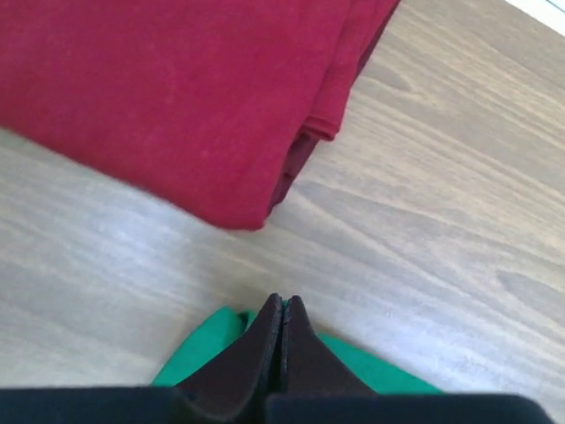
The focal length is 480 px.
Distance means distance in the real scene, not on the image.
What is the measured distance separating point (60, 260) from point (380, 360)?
162 millimetres

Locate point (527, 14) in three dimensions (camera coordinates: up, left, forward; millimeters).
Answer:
(110, -137, 267)

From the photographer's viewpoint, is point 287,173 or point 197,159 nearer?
point 197,159

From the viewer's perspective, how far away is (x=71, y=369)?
22.2 cm

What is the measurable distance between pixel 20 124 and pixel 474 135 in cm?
21.5

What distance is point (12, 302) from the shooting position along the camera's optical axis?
0.222 metres

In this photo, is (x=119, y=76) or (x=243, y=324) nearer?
(x=119, y=76)

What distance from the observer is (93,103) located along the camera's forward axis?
0.189 metres

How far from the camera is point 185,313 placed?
23.1cm

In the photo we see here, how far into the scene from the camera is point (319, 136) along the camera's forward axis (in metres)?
0.207

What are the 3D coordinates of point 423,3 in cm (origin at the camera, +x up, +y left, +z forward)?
(11.1, -7.5, 25.9)

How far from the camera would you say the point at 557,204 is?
26.0cm

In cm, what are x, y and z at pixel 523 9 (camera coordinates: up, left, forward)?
(11.3, -13.4, 26.7)

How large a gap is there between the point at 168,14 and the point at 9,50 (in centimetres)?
6.5

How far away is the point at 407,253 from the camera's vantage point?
24.7 centimetres

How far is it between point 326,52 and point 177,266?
0.392 ft

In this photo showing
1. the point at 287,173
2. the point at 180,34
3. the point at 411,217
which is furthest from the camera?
the point at 411,217

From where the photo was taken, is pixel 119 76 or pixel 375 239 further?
pixel 375 239

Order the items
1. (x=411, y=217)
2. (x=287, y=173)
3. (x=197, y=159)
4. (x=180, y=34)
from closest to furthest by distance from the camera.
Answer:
(x=197, y=159), (x=180, y=34), (x=287, y=173), (x=411, y=217)

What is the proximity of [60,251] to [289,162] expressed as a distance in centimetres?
11.4

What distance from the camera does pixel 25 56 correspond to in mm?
199

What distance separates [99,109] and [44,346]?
0.374 feet

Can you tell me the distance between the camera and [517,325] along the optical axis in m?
0.252
